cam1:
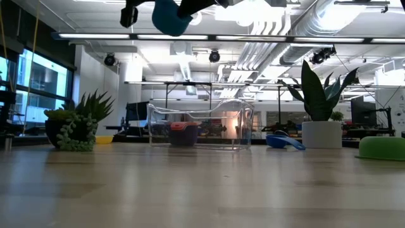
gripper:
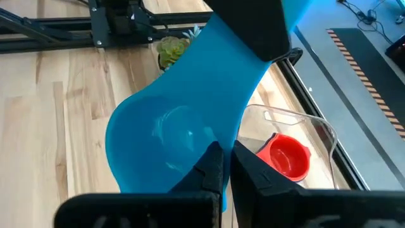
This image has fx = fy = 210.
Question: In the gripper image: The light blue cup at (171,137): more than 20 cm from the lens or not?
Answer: no

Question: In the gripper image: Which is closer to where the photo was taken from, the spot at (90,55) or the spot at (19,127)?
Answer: the spot at (19,127)

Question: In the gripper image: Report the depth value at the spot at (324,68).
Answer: approx. 191.9 cm

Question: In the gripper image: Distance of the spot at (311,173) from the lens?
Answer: approx. 41.3 cm

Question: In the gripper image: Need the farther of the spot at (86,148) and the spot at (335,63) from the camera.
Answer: the spot at (335,63)

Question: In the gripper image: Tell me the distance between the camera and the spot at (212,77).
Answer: approx. 9.8 cm

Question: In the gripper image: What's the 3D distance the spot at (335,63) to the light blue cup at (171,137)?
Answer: approx. 231.5 cm

